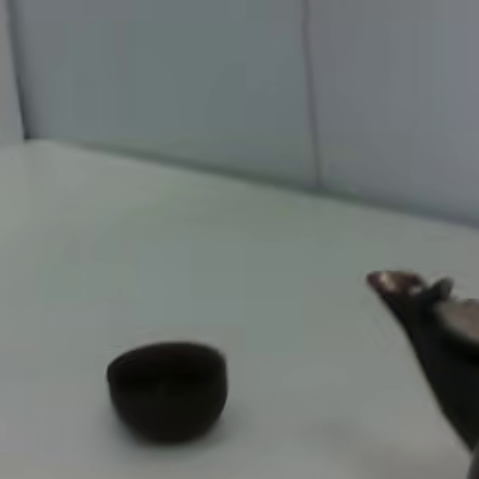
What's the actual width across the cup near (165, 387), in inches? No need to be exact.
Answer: 2
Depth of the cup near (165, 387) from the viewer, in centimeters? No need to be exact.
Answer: 45
